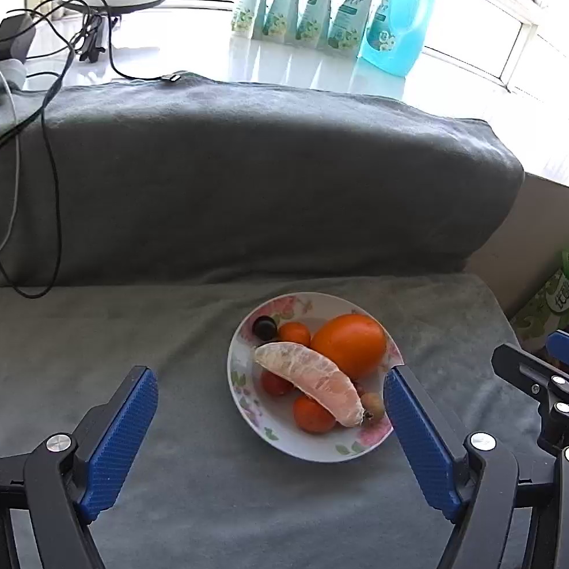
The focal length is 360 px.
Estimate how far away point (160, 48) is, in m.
0.43
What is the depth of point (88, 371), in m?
0.30
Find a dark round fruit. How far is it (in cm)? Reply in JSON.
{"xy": [263, 328], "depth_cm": 33.3}
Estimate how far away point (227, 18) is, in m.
0.67
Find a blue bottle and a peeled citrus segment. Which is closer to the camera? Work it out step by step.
Blue bottle: at (394, 40), depth ≈ 51.1 cm
Peeled citrus segment: at (314, 375), depth ≈ 29.2 cm
Depths: 29.2 < 51.1
Answer: peeled citrus segment
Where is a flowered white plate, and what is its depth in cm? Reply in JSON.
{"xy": [269, 416], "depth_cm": 29.5}
